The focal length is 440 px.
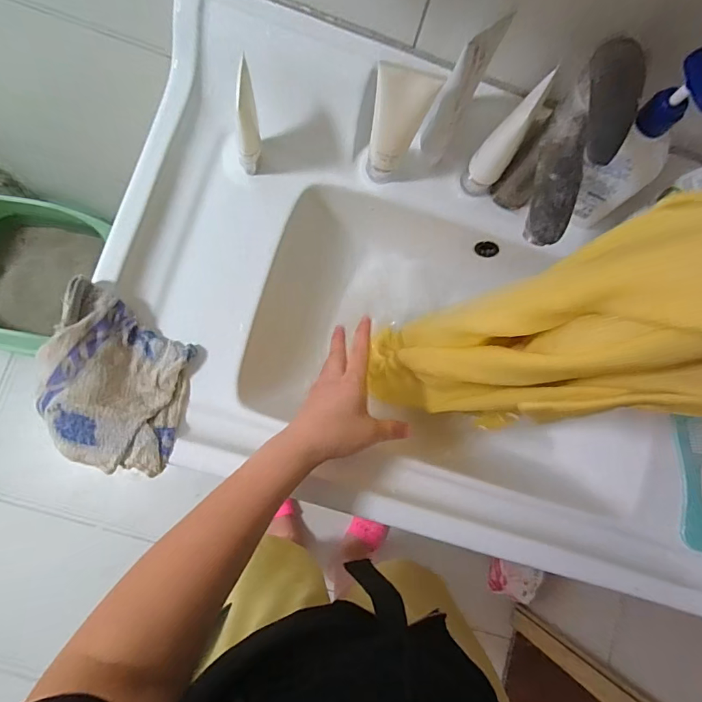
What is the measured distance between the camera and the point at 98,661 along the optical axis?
243 mm

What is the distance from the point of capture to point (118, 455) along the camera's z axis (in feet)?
1.34

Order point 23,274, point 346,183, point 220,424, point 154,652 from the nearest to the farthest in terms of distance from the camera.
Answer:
point 154,652, point 220,424, point 346,183, point 23,274

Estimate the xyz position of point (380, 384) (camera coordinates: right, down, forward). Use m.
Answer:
(0.039, 0.047, 0.592)

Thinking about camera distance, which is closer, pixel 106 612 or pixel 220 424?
pixel 106 612

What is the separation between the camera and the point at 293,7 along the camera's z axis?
1.558ft

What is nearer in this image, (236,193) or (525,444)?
(236,193)

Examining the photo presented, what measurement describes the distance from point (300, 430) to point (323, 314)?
27.8 cm

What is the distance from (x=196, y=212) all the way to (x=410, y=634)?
0.50 meters

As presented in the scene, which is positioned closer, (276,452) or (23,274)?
(276,452)

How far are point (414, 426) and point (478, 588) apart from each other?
3.494 ft

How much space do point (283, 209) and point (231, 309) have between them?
13.2cm

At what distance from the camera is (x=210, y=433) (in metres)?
0.48

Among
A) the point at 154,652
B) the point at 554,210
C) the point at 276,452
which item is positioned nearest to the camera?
the point at 154,652

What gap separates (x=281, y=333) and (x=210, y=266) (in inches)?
4.56

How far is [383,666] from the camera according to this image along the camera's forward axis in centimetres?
39.3

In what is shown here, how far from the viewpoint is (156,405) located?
0.45 metres

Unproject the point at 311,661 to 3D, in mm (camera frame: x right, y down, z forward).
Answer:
(-36, 278, 374)

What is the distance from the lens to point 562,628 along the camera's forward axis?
3.488 feet

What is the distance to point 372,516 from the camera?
0.45 meters

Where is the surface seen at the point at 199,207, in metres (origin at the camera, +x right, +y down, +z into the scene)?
(-0.170, -0.158, 0.507)

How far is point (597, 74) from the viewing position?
367mm

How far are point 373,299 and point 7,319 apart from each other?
1200 mm
